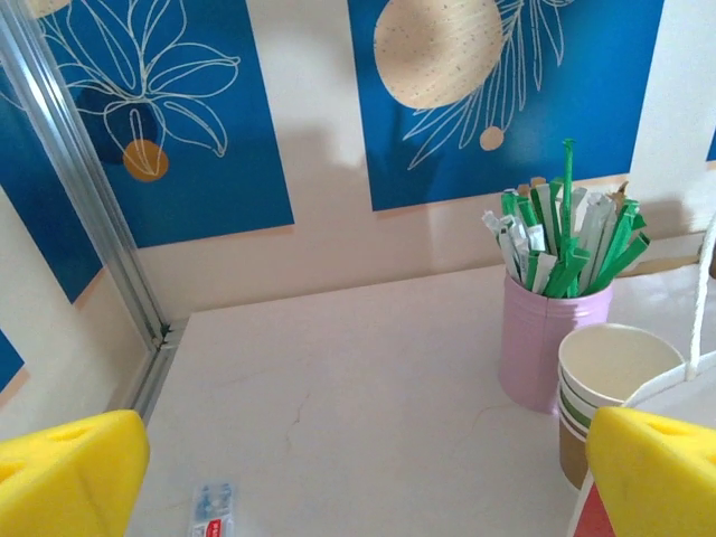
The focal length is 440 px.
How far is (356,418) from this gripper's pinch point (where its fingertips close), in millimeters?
441

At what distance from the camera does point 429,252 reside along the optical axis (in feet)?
2.42

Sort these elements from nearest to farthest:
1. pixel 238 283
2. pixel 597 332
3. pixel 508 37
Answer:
1. pixel 597 332
2. pixel 508 37
3. pixel 238 283

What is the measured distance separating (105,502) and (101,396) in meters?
0.61

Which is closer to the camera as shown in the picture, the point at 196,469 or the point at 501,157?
the point at 196,469

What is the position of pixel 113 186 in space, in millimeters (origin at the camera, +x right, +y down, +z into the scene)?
(-355, -118, 632)

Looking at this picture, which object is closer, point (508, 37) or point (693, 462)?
point (693, 462)

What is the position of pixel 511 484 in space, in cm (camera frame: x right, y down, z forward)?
(14.7, 20.9, 42.0)

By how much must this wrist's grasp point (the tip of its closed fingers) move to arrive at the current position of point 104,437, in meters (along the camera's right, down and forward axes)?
(-0.049, -0.003, -0.013)

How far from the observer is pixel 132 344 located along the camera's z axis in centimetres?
69.2

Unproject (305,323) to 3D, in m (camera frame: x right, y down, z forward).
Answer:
(-0.081, 0.086, 0.676)

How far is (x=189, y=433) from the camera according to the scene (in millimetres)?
524

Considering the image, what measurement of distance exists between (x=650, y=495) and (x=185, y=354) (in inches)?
26.06

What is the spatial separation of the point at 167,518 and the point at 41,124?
48.3 centimetres

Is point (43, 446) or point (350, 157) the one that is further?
point (350, 157)

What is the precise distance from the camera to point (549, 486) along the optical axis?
1.358 feet

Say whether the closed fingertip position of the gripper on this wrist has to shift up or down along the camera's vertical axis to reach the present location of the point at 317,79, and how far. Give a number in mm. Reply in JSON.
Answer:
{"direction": "up", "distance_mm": 286}

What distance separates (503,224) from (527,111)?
0.31m

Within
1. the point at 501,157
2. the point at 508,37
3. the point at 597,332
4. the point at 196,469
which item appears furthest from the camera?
the point at 501,157

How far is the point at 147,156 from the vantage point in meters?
0.61

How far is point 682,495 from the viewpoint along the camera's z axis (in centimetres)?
6.7

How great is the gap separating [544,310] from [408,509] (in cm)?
22.8

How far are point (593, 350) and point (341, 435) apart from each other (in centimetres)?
27.7

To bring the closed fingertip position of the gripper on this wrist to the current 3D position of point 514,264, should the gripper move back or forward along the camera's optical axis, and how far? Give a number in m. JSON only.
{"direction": "forward", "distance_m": 0.331}

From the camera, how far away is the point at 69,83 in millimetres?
559

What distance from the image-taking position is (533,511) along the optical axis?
39.6 centimetres

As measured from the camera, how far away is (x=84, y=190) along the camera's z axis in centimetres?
59.4
